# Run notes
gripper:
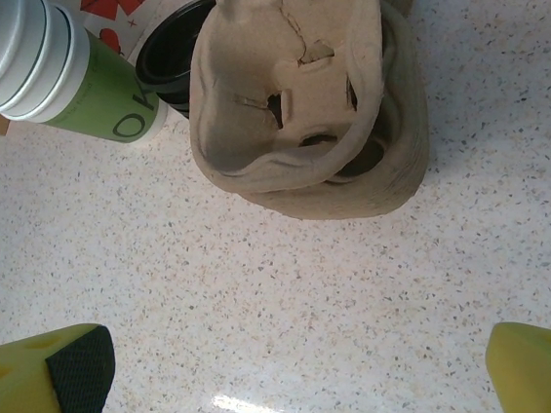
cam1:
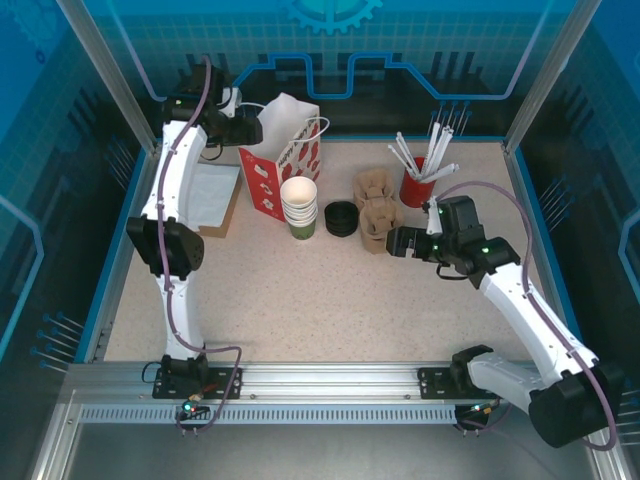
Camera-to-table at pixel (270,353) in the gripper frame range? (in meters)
0.281
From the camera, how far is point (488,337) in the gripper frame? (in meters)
0.222
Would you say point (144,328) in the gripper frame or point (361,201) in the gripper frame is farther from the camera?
point (144,328) in the gripper frame
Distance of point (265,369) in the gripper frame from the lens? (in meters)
0.281
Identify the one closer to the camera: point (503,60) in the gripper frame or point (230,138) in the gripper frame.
point (230,138) in the gripper frame
